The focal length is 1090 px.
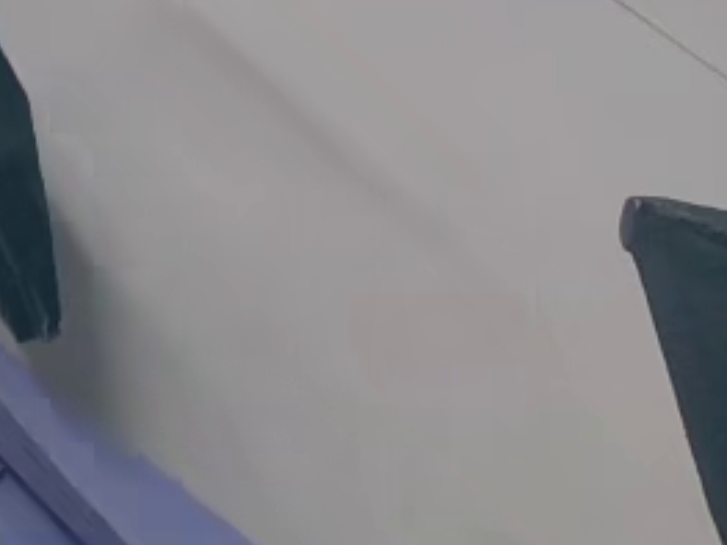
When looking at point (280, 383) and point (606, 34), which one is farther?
point (606, 34)

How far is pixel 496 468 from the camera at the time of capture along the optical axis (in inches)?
8.63

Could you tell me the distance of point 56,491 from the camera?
193 mm

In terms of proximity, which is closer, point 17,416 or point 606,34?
point 17,416

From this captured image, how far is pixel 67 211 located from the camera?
239 mm

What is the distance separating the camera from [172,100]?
0.269m

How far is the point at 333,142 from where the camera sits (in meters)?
0.270

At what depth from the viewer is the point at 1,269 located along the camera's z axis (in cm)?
16.7

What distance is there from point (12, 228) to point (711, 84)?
0.205m

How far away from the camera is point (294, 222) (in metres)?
0.251

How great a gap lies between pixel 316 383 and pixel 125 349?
39 mm

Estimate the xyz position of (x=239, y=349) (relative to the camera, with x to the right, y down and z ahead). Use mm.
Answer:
(-26, 16, 226)

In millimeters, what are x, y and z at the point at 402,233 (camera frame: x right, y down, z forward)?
(8, -9, 254)

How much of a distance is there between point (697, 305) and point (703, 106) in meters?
0.214

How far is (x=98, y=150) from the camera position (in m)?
0.253

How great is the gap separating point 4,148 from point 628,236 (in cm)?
10.5

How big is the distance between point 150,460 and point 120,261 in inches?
1.93

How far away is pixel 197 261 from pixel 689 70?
15.0cm

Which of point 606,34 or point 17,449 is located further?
point 606,34

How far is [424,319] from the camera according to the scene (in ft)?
0.788

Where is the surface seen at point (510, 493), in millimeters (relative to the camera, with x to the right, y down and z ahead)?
(26, 41, 216)
